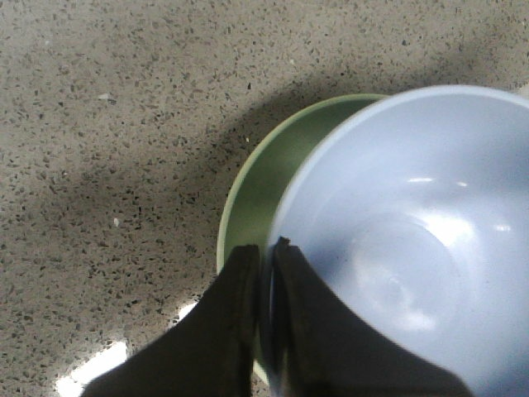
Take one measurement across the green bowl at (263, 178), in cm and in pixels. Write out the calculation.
Actual size ≈ 7.7 cm
Opposite edges: (217, 255), (339, 97)
Size in the image = √((339 − 217)² + (255 − 97)²) = 200 px
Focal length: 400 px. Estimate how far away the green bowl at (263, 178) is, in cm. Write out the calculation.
Depth = focal length × actual size / size in the image = 400 × 7.7 / 200 = 15.4 cm
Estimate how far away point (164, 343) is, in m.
0.070
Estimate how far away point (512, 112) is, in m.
0.133
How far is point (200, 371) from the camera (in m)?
0.061
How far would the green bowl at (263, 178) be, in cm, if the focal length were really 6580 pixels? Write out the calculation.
Depth = focal length × actual size / size in the image = 6580 × 7.7 / 200 = 253.3 cm
